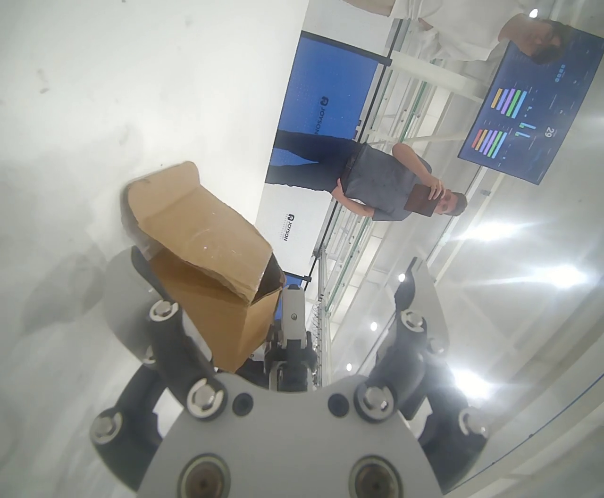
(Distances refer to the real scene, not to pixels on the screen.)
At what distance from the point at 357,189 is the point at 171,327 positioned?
1.69 meters

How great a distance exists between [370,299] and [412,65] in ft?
15.74

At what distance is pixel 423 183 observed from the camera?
135.7 centimetres

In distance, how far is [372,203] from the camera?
167.9 centimetres

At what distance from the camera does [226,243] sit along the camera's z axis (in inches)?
6.37

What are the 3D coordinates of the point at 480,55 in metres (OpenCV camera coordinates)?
(1.014, -1.050, 1.106)

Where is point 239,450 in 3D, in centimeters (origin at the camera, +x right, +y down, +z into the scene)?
(-1.3, 5.0, 5.3)

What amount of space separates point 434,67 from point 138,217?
3849 mm

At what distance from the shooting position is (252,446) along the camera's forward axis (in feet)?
0.18

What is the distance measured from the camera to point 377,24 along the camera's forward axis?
87.31 inches

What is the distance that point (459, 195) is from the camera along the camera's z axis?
151.2 centimetres

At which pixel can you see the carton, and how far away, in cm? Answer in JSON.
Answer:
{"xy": [202, 245], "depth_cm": 14.5}

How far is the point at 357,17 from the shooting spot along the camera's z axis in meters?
2.21

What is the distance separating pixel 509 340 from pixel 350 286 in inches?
143.00

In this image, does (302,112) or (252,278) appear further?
(302,112)

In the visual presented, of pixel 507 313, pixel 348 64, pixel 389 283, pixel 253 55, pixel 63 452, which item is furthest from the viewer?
pixel 389 283

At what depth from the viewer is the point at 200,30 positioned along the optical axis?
0.13 m

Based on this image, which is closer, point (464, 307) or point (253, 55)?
point (253, 55)
